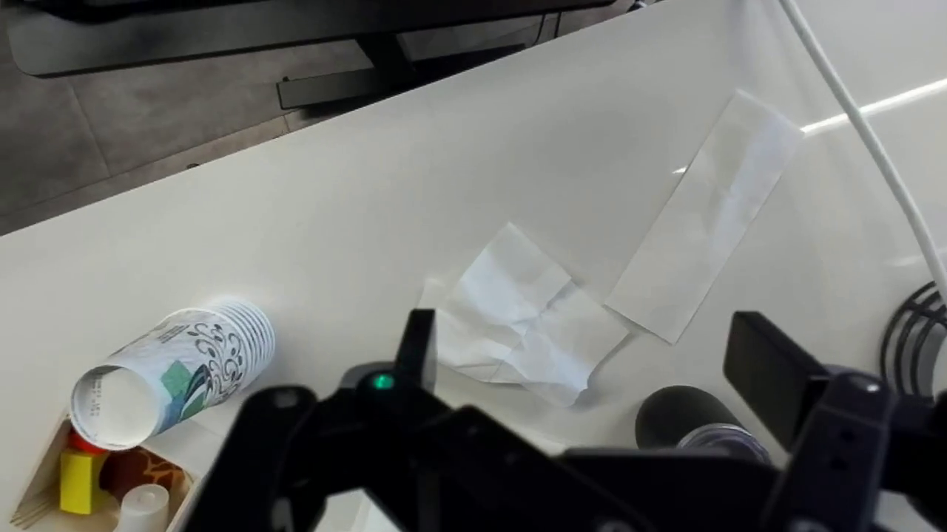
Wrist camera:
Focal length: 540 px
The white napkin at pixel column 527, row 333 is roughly 0.16 metres across.
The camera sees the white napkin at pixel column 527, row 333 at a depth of 0.53 metres.
